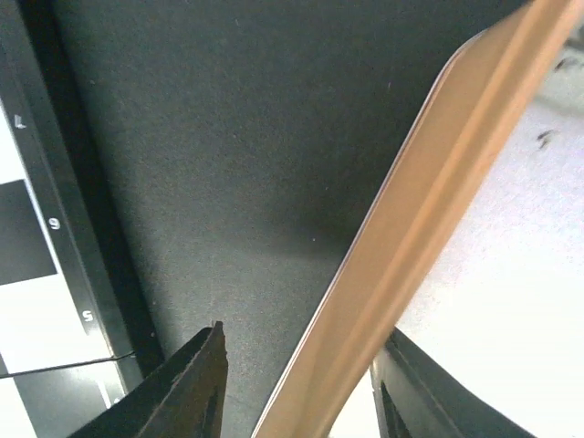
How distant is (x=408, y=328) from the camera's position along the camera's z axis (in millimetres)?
121

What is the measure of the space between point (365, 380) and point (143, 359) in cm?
7.9

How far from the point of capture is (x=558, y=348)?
11.6cm

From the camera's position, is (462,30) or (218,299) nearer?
(462,30)

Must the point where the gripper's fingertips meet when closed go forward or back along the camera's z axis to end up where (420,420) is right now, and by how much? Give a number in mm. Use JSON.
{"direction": "back", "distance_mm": 34}

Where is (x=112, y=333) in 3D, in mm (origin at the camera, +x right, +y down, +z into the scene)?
(-59, 38, 118)

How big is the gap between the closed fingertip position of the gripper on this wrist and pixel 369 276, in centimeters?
2.8

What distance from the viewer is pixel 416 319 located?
0.119 m

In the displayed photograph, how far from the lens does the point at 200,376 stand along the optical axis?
7.2 cm

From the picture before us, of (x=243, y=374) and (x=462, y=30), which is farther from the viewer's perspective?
(x=243, y=374)

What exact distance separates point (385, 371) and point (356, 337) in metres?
0.014

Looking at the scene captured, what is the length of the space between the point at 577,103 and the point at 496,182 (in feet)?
0.098

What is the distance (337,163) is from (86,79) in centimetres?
8.6

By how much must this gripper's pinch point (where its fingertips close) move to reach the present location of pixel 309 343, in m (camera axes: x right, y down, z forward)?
(0.004, 0.007, 0.022)

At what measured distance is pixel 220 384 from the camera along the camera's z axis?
8.8cm

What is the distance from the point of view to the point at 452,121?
74 mm

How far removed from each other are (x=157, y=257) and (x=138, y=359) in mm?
36

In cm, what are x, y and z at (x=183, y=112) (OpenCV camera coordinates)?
(-3.4, -3.5, 11.5)

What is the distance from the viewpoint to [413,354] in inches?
2.82

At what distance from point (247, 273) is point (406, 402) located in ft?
0.226

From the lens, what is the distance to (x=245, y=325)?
0.128m

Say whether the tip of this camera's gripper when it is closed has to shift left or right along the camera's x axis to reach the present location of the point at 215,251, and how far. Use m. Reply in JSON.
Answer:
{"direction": "left", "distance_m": 0.028}

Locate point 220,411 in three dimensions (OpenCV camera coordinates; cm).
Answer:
(-1.7, 4.7, 8.8)

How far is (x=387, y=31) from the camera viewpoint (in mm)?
104
